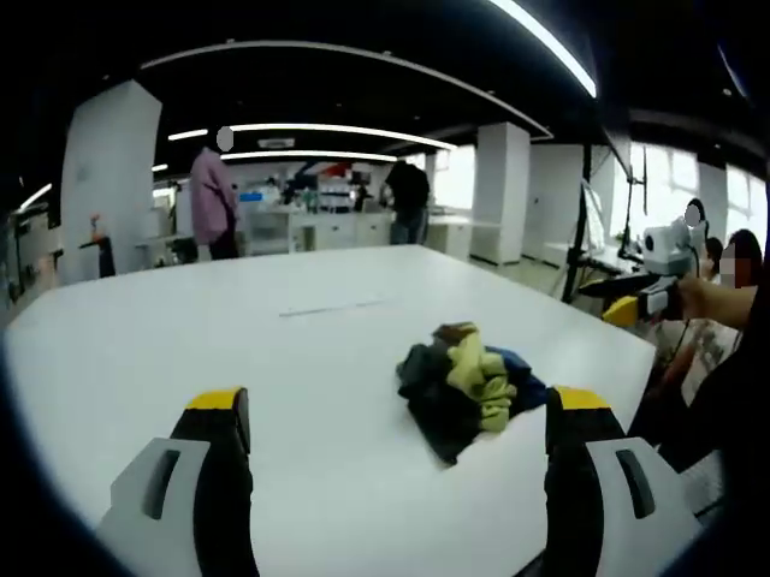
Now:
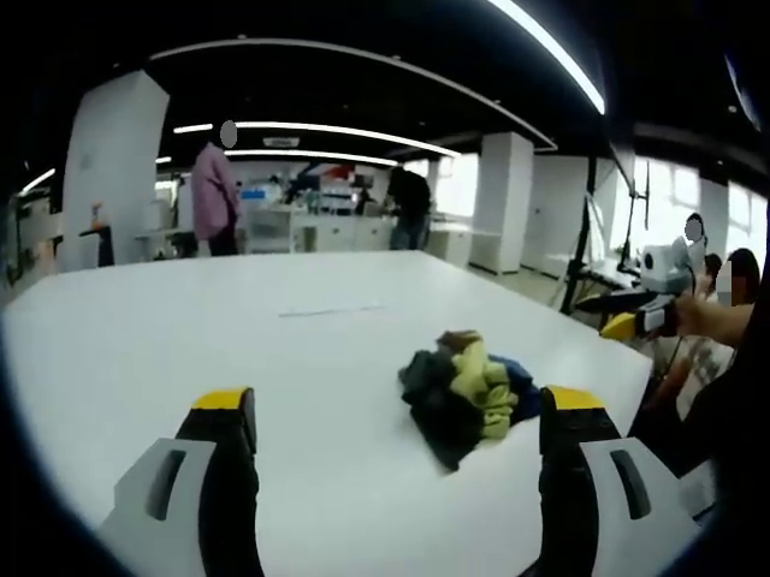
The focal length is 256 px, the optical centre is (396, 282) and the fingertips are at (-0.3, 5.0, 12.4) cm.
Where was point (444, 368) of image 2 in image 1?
[440, 361]
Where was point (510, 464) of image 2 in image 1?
[510, 457]
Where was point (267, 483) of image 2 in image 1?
[264, 481]
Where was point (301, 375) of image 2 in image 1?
[298, 373]
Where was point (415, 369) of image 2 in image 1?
[412, 363]
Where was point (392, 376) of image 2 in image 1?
[390, 371]
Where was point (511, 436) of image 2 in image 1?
[511, 429]
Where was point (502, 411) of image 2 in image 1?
[500, 403]
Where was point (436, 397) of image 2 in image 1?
[432, 390]
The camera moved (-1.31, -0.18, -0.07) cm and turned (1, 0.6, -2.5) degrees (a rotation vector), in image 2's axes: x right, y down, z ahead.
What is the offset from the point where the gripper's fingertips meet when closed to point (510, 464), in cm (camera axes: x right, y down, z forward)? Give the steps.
In image 1: (510, 457)
Lens distortion: too large to triangulate
Depth ≈ 21.1 cm
Right of the camera ≈ 12.8 cm
Down from the camera ≈ 20.4 cm
From the fingertips = (right, down, depth) − fingertips = (12.8, 20.4, 21.1) − (-0.3, 5.0, 12.4) = (13.1, 15.4, 8.7) cm
Between the fingers? no
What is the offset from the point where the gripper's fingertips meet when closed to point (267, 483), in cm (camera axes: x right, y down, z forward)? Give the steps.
In image 1: (264, 481)
Lens distortion: too large to triangulate
Depth ≈ 16.5 cm
Right of the camera ≈ -12.4 cm
Down from the camera ≈ 19.5 cm
From the fingertips = (right, down, depth) − fingertips = (-12.4, 19.5, 16.5) − (-0.3, 5.0, 12.4) = (-12.1, 14.5, 4.1) cm
Between the fingers? no
